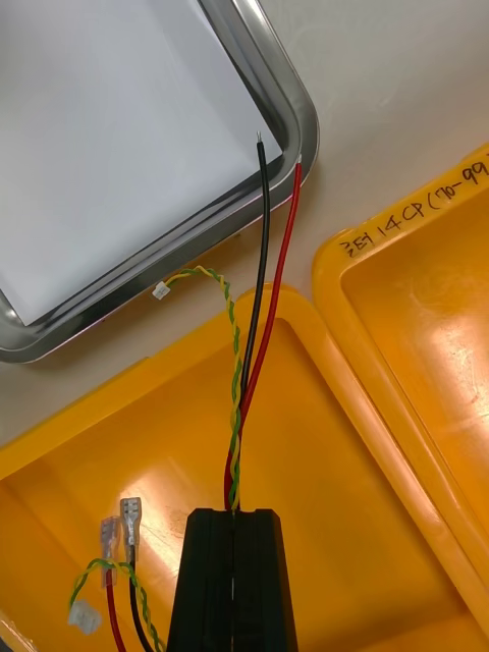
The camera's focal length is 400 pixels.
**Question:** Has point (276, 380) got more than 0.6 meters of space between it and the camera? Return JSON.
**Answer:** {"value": false}

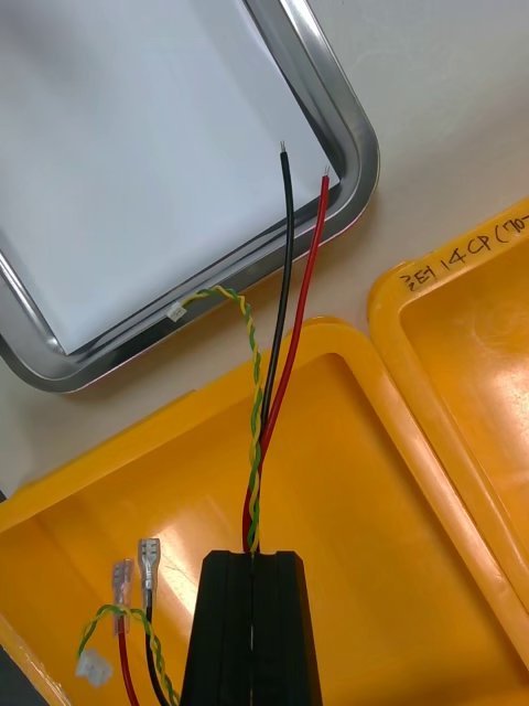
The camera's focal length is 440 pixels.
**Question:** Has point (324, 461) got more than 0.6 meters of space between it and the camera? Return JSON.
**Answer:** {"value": false}

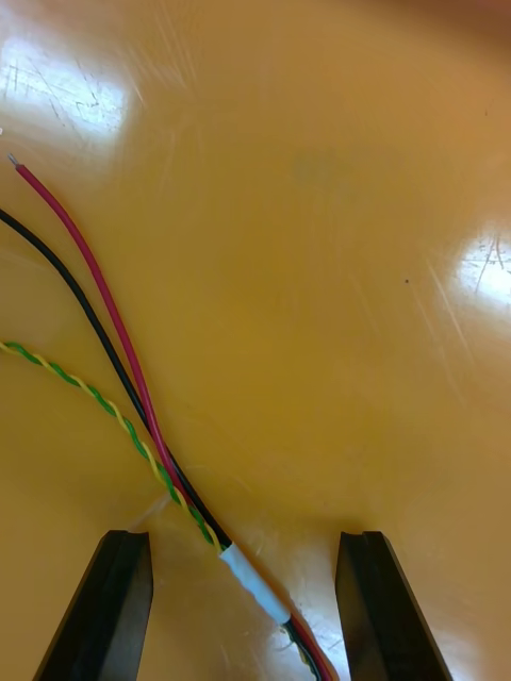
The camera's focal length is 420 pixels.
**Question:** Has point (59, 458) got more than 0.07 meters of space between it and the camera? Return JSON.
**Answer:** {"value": true}

